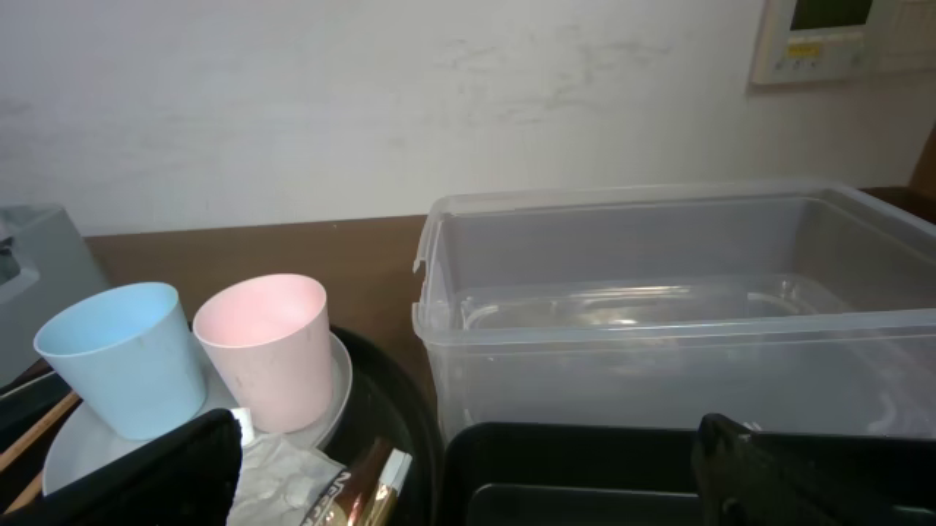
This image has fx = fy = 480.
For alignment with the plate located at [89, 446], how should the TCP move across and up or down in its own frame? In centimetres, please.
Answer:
left by 24.3 centimetres / down by 16.4 centimetres
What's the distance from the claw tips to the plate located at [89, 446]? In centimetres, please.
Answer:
33.1 centimetres
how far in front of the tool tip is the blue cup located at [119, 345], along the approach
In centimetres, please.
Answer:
14.5 centimetres
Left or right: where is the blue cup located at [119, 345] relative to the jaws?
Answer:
left
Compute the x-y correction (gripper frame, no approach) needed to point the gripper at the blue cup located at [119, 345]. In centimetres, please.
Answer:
left by 19.2 centimetres / down by 7.9 centimetres
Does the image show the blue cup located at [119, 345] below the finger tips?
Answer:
no
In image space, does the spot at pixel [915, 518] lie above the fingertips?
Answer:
no
